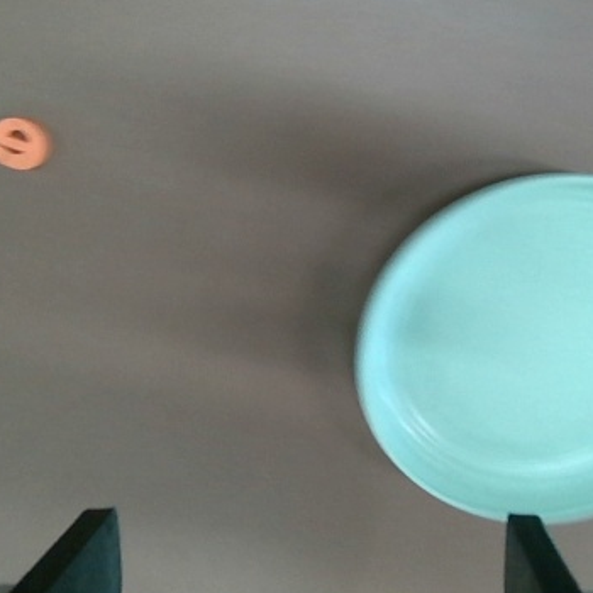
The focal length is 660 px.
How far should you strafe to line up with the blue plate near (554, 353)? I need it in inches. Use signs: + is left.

-4.6

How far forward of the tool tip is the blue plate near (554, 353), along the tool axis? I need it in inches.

7.6

